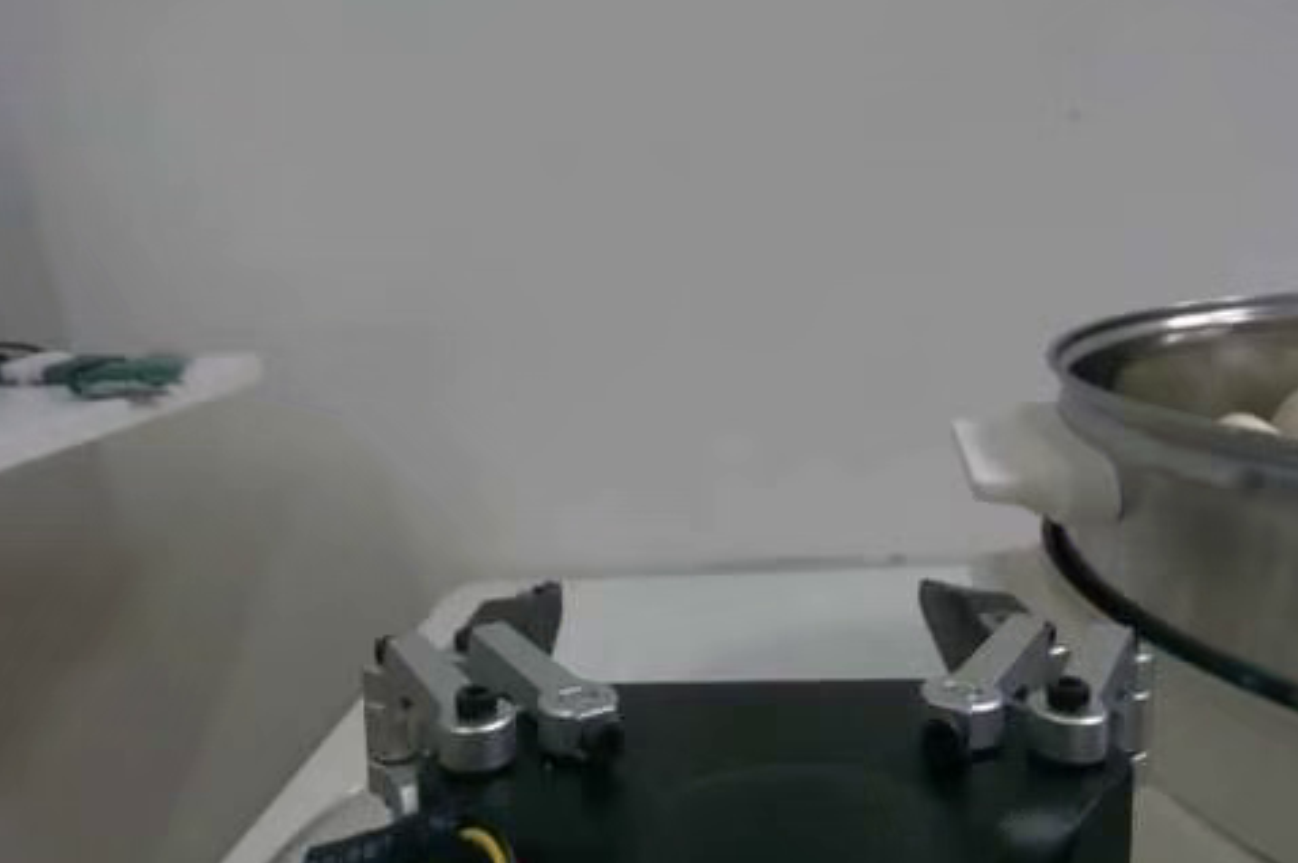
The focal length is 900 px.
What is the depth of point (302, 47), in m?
0.655
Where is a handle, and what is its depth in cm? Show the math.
Location: (1030, 465)
Edges: (962, 462), (1109, 462)
Size in pixels = 1109 - 962 = 147 px
True size ≈ 4.7 cm
Distance from the camera = focal length × true size / size in pixels = 900 × 4.7 / 147 = 28.8 cm
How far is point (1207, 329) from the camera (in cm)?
41.1
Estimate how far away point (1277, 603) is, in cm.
22.9
